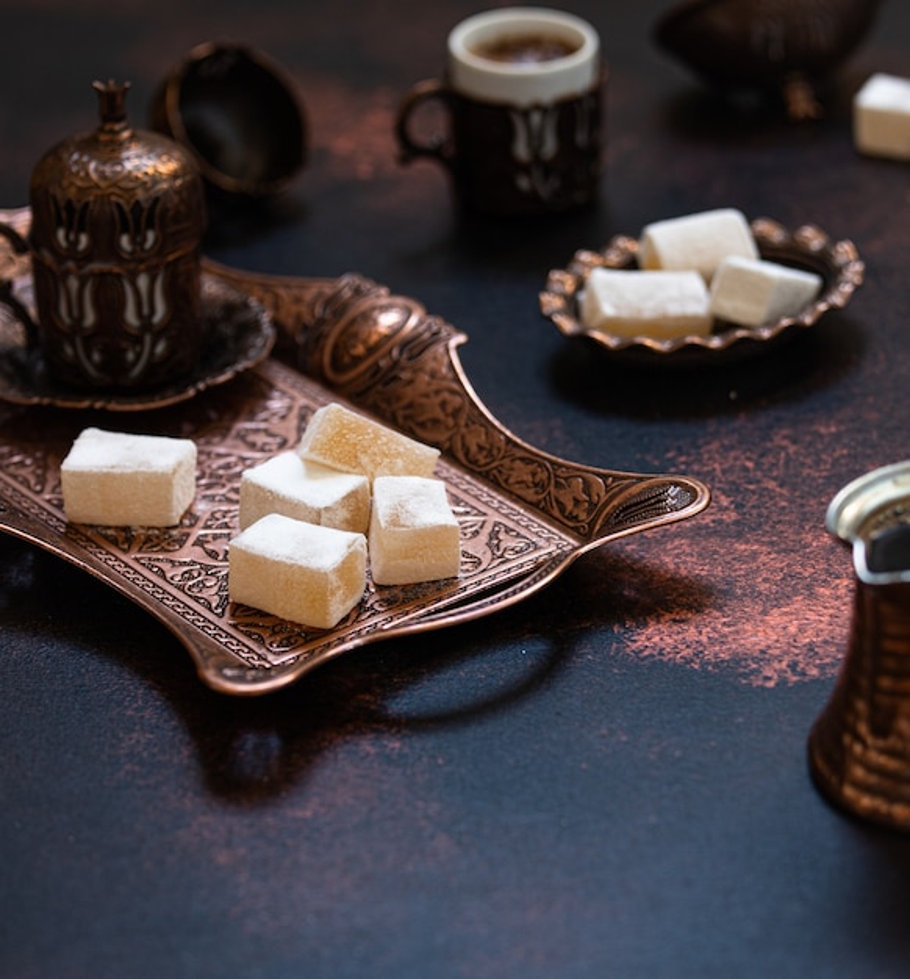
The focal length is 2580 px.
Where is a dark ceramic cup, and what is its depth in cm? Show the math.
Pixel: (515, 113)
Opposite edges: (491, 213), (540, 8)
Size in pixels = sqrt((540 - 491)^2 + (213 - 8)^2) = 211 px
True size ≈ 7.7 cm
Distance = focal length * true size / size in pixels = 2580 * 7.7 / 211 = 94.2 cm
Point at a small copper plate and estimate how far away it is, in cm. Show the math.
Pixel: (724, 337)
Opposite edges: (546, 315), (862, 274)
Size in pixels = sqrt((862 - 546)^2 + (315 - 274)^2) = 319 px
True size ≈ 10.6 cm
Distance = focal length * true size / size in pixels = 2580 * 10.6 / 319 = 85.7 cm
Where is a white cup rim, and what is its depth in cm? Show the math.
Pixel: (523, 74)
Opposite edges: (449, 58), (599, 57)
Size in pixels = sqrt((599 - 449)^2 + (58 - 57)^2) = 150 px
True size ≈ 5.4 cm
Distance = focal length * true size / size in pixels = 2580 * 5.4 / 150 = 92.9 cm
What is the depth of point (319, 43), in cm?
112.3
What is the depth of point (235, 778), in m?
0.691
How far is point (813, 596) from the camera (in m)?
0.743
